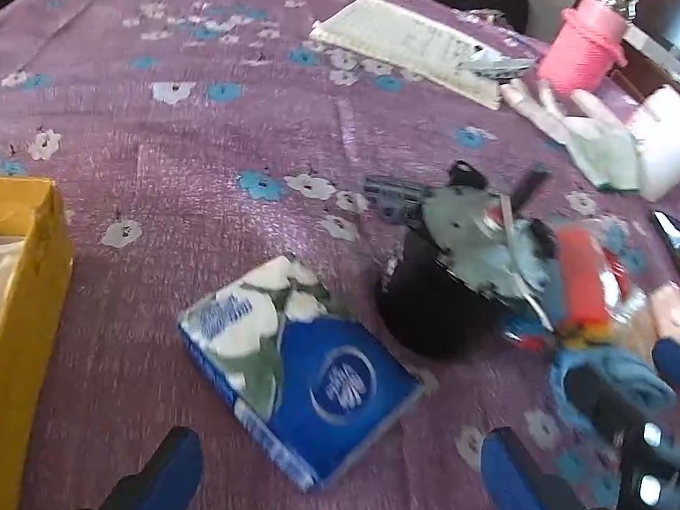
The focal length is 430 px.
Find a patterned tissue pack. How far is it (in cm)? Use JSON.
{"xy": [300, 371], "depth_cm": 13.6}
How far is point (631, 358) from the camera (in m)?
0.160
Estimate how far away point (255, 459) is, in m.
0.141
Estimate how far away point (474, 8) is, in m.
1.124
